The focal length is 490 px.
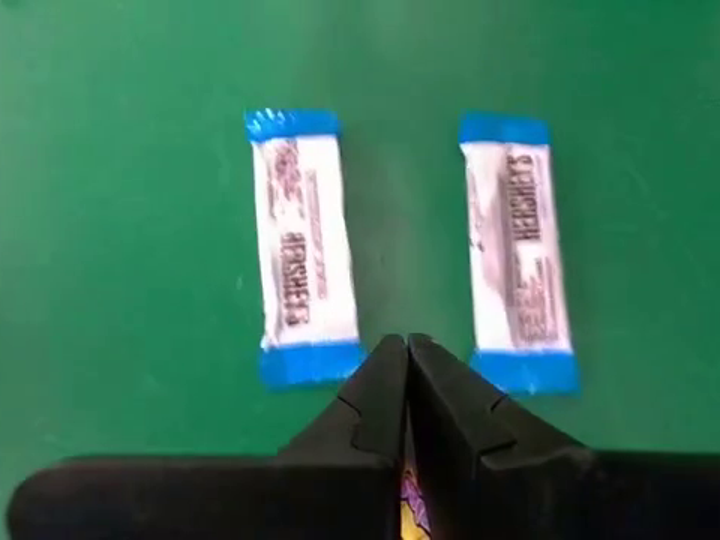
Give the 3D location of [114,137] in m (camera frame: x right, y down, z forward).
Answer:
(-0.092, -0.050, 0.182)

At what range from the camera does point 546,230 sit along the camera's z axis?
6.26 inches

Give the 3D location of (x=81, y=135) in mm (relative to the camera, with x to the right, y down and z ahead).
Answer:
(-104, -50, 182)

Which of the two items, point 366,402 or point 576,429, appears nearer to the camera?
point 366,402

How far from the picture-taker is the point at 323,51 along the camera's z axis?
0.19 m

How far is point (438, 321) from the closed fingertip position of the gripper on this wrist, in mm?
54

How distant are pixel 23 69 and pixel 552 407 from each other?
0.23 metres

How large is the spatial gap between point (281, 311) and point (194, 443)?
0.05 meters

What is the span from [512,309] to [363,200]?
0.206 ft

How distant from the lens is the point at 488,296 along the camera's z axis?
15.5 cm

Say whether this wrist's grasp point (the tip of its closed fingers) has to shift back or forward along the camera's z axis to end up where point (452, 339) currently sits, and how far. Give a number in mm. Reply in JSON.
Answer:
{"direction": "forward", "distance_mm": 50}

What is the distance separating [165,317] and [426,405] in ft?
0.37

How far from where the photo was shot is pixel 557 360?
15.1 centimetres

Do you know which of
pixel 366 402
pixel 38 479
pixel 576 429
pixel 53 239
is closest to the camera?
pixel 38 479

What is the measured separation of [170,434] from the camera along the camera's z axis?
155mm

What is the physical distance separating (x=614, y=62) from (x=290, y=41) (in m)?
0.12

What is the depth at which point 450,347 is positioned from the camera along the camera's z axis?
0.16m

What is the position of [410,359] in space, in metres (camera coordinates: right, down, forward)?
(0.009, 0.017, 0.091)

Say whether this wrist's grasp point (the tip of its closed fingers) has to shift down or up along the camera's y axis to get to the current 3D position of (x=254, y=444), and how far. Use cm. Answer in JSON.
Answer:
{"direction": "down", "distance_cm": 3.6}

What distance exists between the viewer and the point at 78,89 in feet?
0.61

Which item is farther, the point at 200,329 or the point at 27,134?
the point at 27,134

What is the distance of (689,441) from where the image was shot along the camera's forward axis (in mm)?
149

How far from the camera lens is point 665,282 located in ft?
0.53

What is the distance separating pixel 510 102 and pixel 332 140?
6.8cm

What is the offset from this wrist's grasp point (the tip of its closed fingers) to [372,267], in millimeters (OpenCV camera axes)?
(-7, -21, 57)

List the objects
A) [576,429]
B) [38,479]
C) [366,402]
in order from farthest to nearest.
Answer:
[576,429] → [366,402] → [38,479]

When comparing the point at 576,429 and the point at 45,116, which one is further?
the point at 45,116
